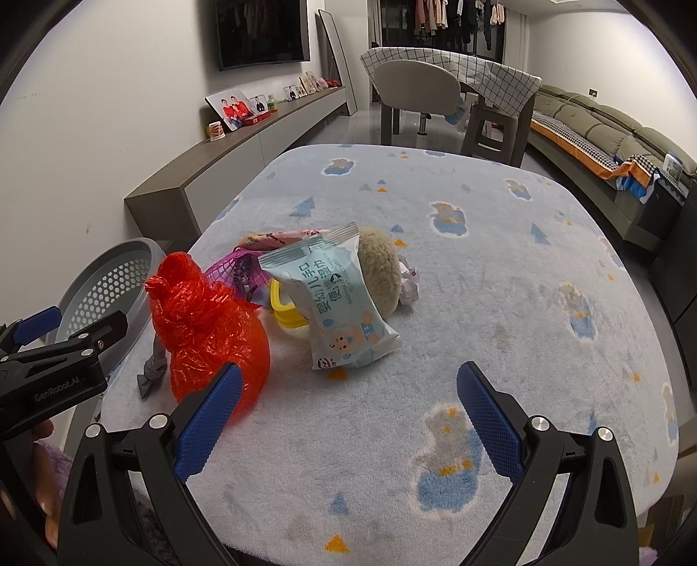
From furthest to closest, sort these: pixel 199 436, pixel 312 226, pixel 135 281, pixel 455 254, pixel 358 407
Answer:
pixel 135 281
pixel 312 226
pixel 455 254
pixel 358 407
pixel 199 436

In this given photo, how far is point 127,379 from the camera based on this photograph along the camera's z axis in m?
0.193

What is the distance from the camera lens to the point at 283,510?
13.5cm

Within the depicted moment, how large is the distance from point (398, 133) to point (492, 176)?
202.5 centimetres

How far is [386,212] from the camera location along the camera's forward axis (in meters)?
0.351

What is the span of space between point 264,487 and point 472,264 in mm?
296

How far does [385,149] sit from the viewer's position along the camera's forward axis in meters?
0.526

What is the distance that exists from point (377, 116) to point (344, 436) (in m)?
3.378

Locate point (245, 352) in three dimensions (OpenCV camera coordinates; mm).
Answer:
(-73, 39, 174)

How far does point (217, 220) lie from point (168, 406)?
0.929 feet

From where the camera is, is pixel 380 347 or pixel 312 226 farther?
pixel 312 226

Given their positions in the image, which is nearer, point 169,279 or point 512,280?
point 169,279

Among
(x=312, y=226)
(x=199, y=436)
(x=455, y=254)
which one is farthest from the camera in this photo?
(x=312, y=226)

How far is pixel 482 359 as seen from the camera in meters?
0.207

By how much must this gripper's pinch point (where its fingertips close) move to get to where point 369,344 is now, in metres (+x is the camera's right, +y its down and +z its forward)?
(0.013, -0.003, 0.063)

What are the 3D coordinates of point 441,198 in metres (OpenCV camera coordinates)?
(0.140, -0.152, 0.377)

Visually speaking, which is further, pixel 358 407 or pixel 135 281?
pixel 135 281

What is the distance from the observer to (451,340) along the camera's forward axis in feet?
0.726

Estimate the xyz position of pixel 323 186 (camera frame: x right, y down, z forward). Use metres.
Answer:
(-0.043, -0.180, 0.408)

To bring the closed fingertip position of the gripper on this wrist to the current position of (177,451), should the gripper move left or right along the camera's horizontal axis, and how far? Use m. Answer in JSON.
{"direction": "left", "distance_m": 0.051}

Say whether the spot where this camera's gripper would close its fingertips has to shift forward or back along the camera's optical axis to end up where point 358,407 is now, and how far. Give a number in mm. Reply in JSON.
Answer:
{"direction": "forward", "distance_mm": 58}

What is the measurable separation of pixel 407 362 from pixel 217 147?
1.072 metres

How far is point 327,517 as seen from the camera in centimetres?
13.3

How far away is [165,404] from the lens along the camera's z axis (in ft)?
0.596

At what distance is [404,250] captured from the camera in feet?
0.977

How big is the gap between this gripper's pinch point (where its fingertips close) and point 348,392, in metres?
0.075

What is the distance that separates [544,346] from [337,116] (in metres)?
3.222
